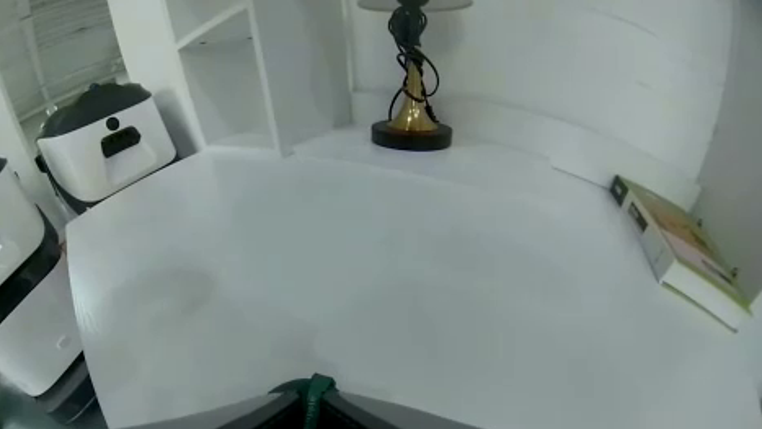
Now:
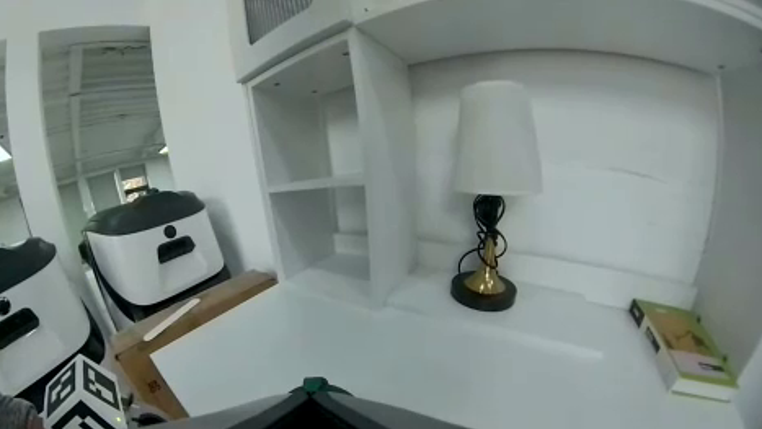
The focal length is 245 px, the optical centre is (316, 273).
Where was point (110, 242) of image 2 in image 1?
[56, 143]
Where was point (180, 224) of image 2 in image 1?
[123, 115]
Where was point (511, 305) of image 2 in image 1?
[447, 146]
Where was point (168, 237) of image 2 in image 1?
[111, 129]
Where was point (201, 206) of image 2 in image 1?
[146, 95]
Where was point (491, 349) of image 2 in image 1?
[395, 182]
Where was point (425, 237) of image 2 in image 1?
[356, 89]
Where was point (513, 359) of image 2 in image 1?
[419, 192]
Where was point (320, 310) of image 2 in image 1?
[225, 163]
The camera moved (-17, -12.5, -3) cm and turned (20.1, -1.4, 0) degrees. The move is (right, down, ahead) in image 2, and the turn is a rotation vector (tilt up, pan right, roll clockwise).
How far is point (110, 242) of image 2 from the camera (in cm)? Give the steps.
In image 1: (56, 143)
Lens distortion: too large to triangulate
Estimated depth: about 76.5 cm
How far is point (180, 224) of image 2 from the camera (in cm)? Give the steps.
In image 1: (123, 115)
Lens distortion: too large to triangulate
Estimated depth: about 93.1 cm
